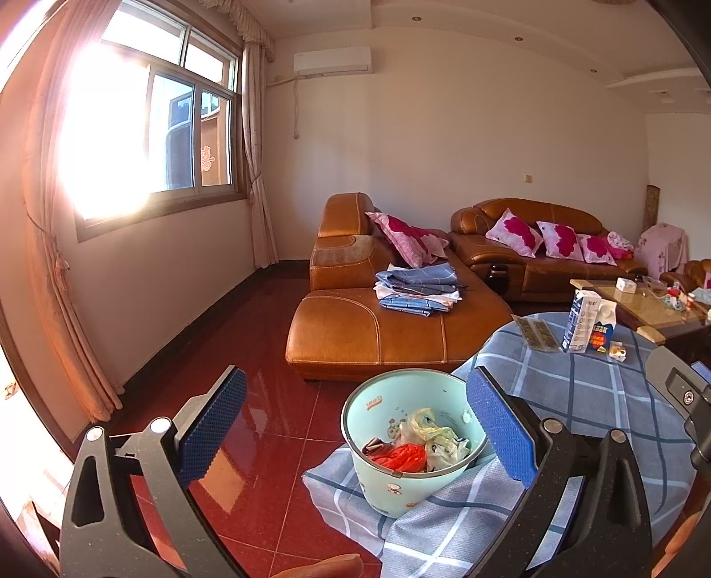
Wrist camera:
What is the distance between the camera and point 254,330 (m)?
Answer: 1.80 metres
What is the distance between the camera and point 281,220 (m)?
Answer: 2.79 metres
What is the distance between the camera and point 306,328 (m)?
Answer: 1.08 metres
What is the distance between the camera and the pale green trash bin located at 411,483 (m)?
Answer: 0.28 metres
